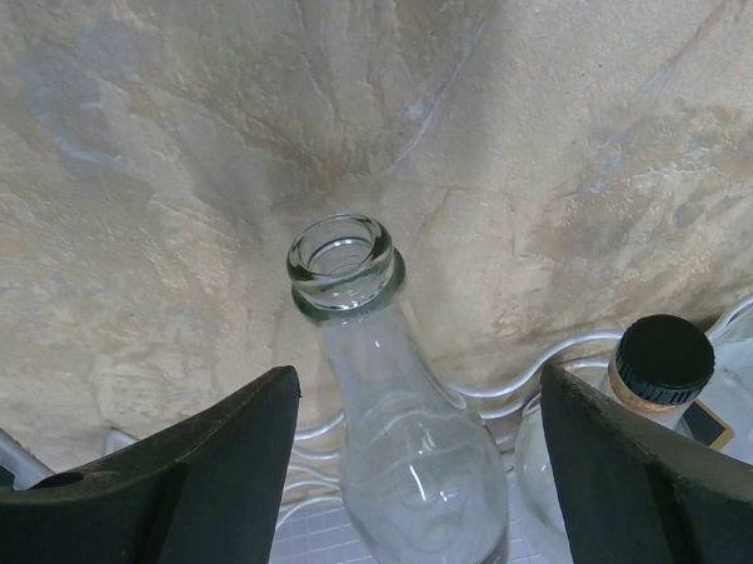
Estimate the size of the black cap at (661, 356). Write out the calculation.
Actual size ≈ 2.8 cm
Endpoints: (631, 326), (697, 393)
Size in the image = √((697 − 631)² + (393 − 326)²) = 94 px
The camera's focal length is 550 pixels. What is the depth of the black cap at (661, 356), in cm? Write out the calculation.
Depth = focal length × actual size / size in the image = 550 × 2.8 / 94 = 16.4 cm
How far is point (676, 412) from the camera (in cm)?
17.6
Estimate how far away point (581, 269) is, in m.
0.221
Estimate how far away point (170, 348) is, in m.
0.211
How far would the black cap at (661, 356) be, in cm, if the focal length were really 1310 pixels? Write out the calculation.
Depth = focal length × actual size / size in the image = 1310 × 2.8 / 94 = 39.0 cm
